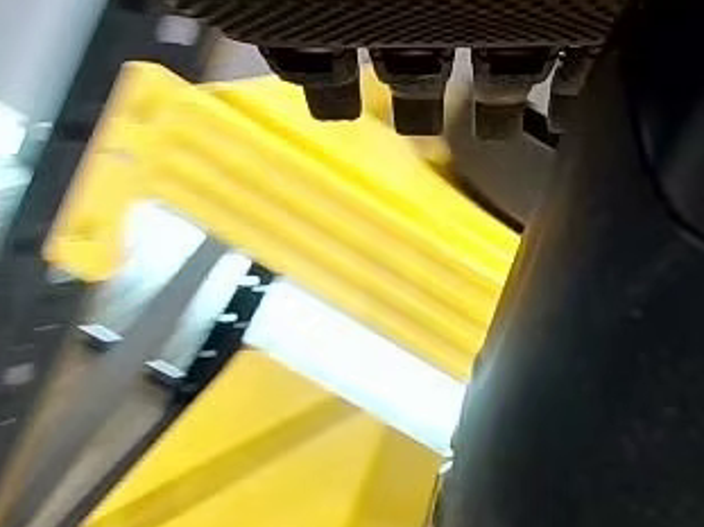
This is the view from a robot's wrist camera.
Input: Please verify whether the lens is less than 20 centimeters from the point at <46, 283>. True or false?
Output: false
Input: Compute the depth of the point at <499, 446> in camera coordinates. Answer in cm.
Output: Roughly 8.1 centimeters.
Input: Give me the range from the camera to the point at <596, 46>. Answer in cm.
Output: That's 8.4 centimeters.
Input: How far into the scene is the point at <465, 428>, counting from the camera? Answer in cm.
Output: I'd say 8.8 centimeters.
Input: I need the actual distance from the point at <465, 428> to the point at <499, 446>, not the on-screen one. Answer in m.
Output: About 0.008 meters, straight-line.
